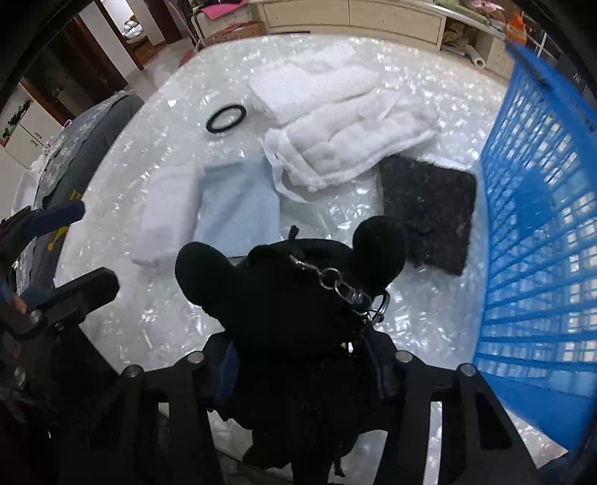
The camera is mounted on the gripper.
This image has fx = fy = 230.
i need the depth for the spot at pixel x=394, y=172
(in inches) Answer in a sentence.

The camera sees the spot at pixel x=394, y=172 at a depth of 6.2 inches.

Distance of the spot at pixel x=193, y=166 from the lens (inches)? Answer in a sentence.

The spot at pixel x=193, y=166 is at a depth of 7.1 inches.

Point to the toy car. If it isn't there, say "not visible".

not visible

Is the spot at pixel x=239, y=321 set back farther from the camera than the pearly table @ x=156, y=320? (Y/N)
If it isn't there, say "not visible".

N.

